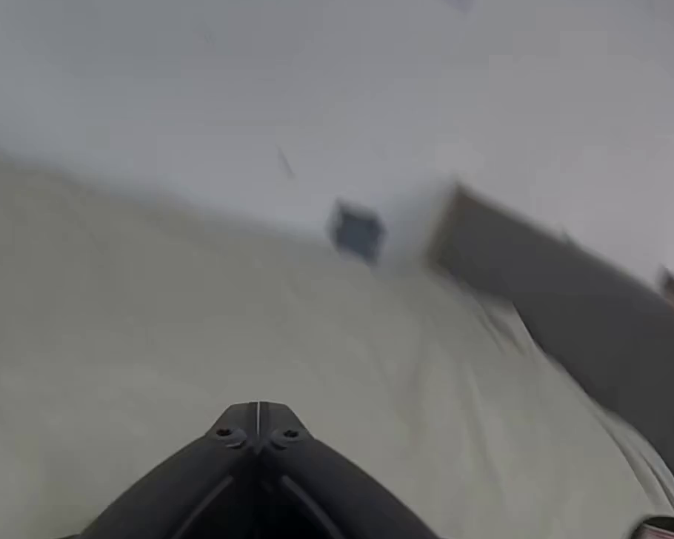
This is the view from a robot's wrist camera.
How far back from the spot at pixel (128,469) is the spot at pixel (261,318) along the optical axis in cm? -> 42.4
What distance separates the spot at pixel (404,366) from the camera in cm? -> 81.5
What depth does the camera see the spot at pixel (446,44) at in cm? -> 126.5
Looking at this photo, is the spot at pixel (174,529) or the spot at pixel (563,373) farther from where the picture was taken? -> spot at pixel (563,373)
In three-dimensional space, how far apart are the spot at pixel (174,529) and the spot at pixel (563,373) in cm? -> 107.8
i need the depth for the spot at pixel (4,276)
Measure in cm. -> 48.5
